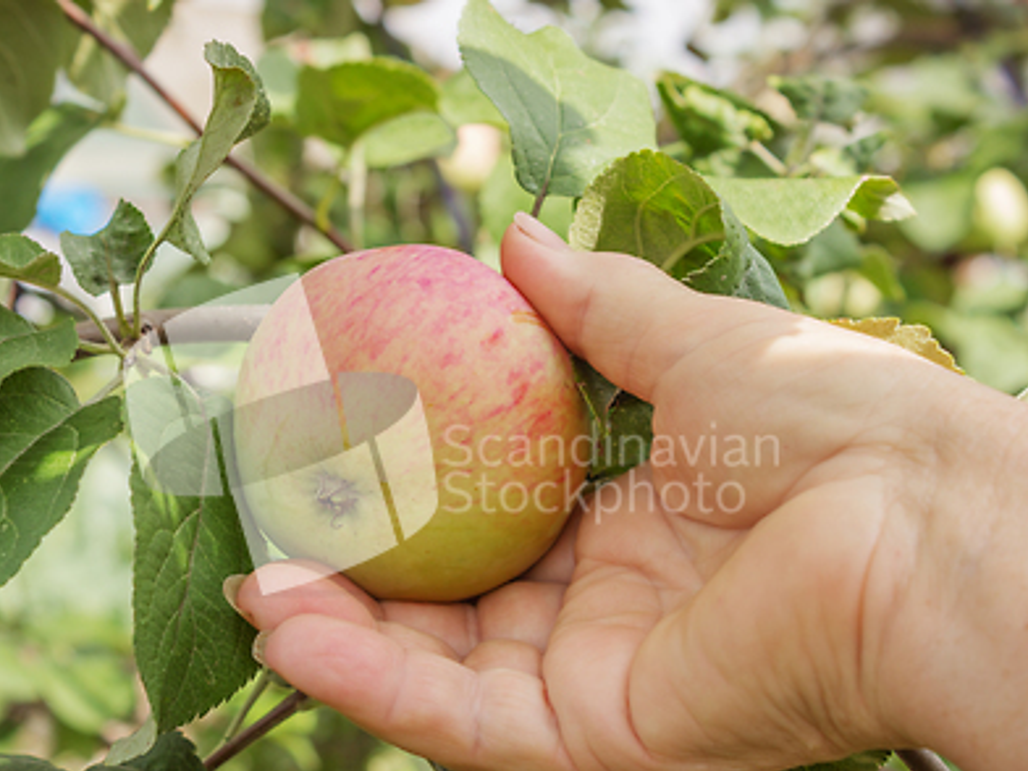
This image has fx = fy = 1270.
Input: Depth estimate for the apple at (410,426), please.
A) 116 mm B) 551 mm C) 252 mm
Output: C
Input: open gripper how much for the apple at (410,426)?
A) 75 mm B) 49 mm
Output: A
